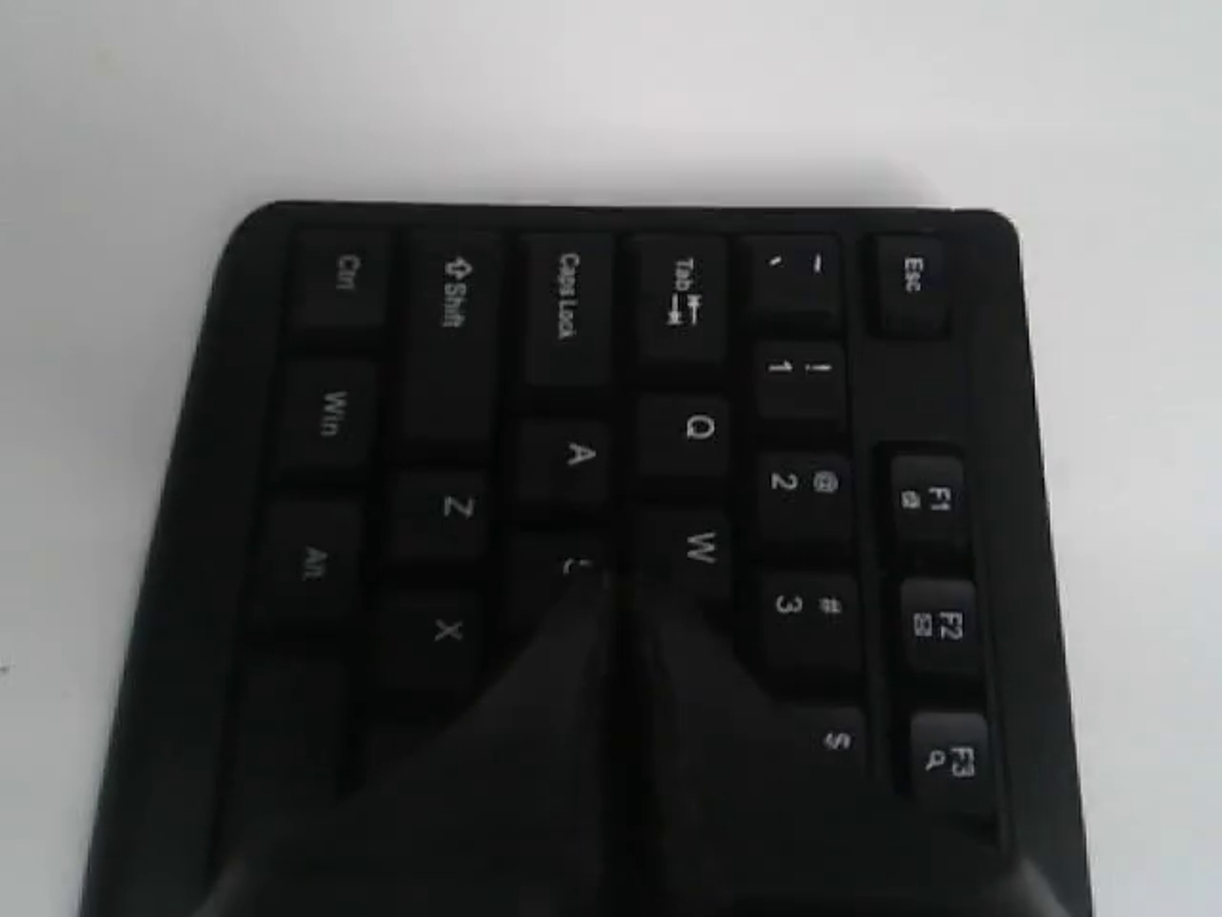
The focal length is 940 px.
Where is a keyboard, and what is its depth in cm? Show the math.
Location: (451, 409)
Edge pixels: (147, 559), (1050, 558)
Apparent size = √((1050 − 147)² + (559 − 558)²) = 903 px
Actual size ≈ 14.2 cm
Distance = focal length × actual size / apparent size = 940 × 14.2 / 903 = 14.8 cm
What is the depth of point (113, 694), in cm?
15.8
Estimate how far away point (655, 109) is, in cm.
18.9
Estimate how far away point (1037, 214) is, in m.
0.182
